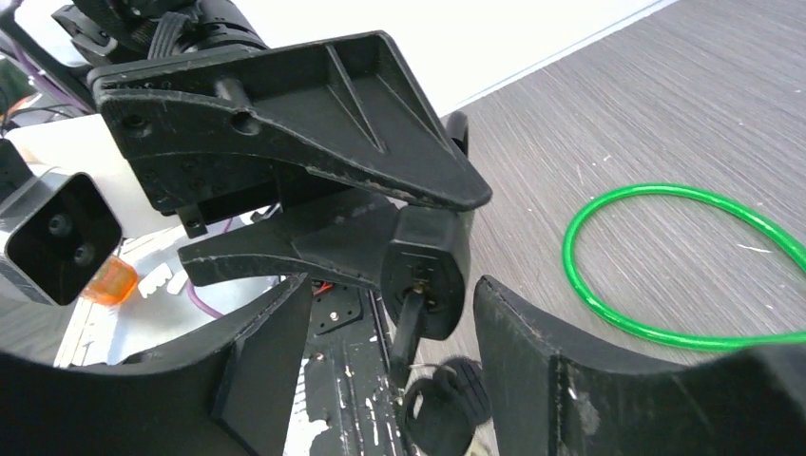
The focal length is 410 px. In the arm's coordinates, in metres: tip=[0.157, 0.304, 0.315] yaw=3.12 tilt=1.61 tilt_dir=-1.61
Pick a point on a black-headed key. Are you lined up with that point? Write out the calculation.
Black-headed key: pixel (409, 323)
Spot straight below the gripper: below the image
Offset right in the image: about 0.008 m
Offset up in the image: about -0.022 m, ignoring height (the point only appears above the landing spot because of the viewpoint)
Image right, in the arm's axes = (cos(yaw), sin(yaw)) = (cos(3.12), sin(3.12)) = (-1.000, 0.022)
Image up, in the arm's axes = (-sin(yaw), cos(yaw)) = (-0.022, -1.000)
Move = offset right * image right + offset up * image up = 0.008 * (-1.000, 0.022) + (-0.022) * (-0.022, -1.000) = (-0.008, 0.022) m
New position = tip + move = (0.157, 0.304) + (-0.008, 0.022) = (0.149, 0.326) m
Distance to move = sqrt((-0.008)^2 + 0.022^2) = 0.023 m
Lined up (within 0.02 m)? 0.023 >= 0.02, so no
